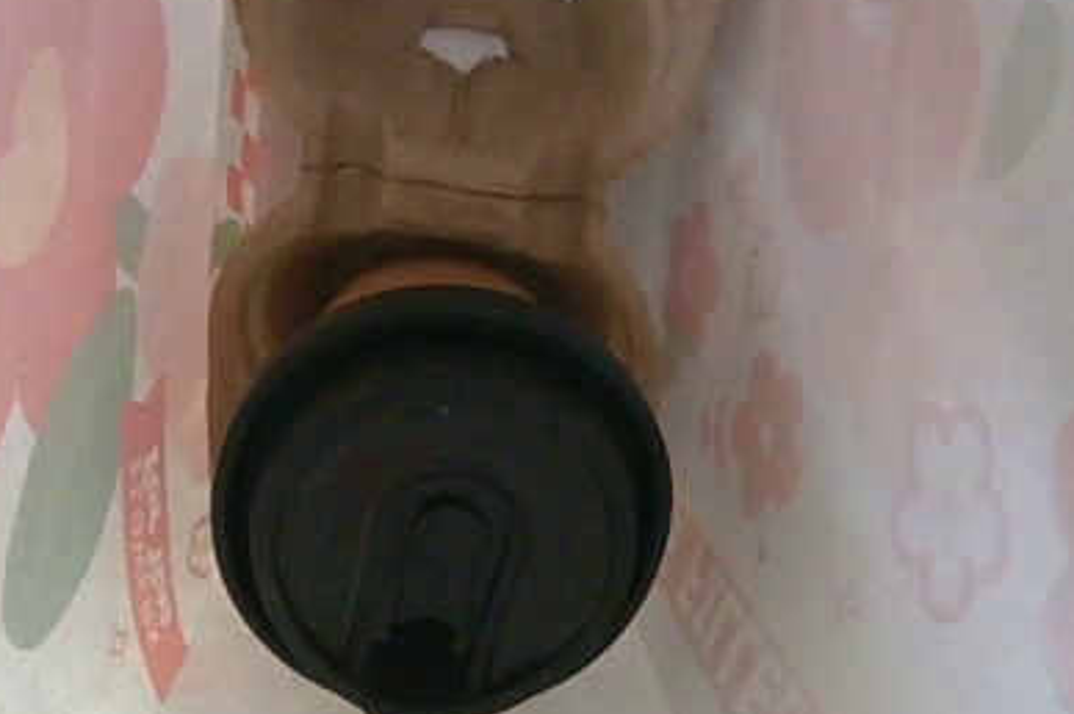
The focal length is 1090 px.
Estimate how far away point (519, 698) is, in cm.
20.8
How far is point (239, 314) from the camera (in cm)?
25.8
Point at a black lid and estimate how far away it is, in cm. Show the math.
Position in the image: (444, 469)
Edge pixels: (284, 660), (599, 345)
Size in pixels = √((599 - 284)² + (660 - 345)²) = 445 px
True size ≈ 8.4 cm
Distance from the camera = focal length · true size / size in pixels = 1090 · 8.4 / 445 = 20.6 cm
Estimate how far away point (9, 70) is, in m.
0.135
